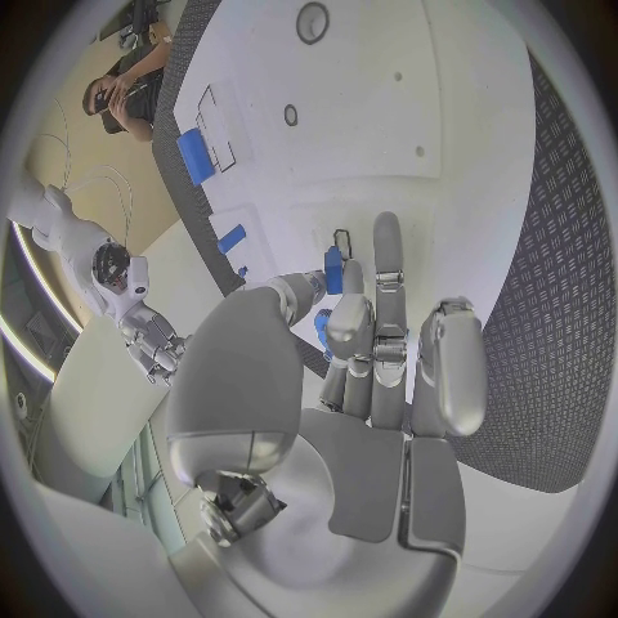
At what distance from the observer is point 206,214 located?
0.317 meters

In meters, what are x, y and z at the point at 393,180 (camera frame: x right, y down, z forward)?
(0.045, -0.058, 0.080)

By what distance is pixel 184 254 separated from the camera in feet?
3.894

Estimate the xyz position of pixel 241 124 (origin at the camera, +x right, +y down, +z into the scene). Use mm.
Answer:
(-62, -134, 115)

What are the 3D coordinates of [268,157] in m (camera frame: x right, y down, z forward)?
(-0.036, -0.104, 0.124)

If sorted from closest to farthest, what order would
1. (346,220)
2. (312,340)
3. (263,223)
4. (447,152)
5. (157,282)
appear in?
(447,152) < (346,220) < (263,223) < (312,340) < (157,282)

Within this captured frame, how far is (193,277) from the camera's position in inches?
50.43

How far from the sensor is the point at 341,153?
0.087 m

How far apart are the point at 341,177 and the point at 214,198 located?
0.780 ft

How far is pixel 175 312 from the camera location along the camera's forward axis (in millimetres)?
1209

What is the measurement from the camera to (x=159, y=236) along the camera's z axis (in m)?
1.023

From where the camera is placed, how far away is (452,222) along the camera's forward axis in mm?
72

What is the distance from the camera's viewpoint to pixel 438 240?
82mm

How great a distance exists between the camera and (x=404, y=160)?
0.068 meters

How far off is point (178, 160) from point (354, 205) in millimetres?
412

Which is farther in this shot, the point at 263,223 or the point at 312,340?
the point at 312,340

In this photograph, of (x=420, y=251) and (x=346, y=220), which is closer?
(x=420, y=251)

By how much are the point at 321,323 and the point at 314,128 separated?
0.168 metres

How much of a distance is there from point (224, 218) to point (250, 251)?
6.0cm

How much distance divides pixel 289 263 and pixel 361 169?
128 millimetres

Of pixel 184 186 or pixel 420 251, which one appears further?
pixel 184 186

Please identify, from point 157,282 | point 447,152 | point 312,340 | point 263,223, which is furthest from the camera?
point 157,282

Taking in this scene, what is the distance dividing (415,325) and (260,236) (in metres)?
0.180
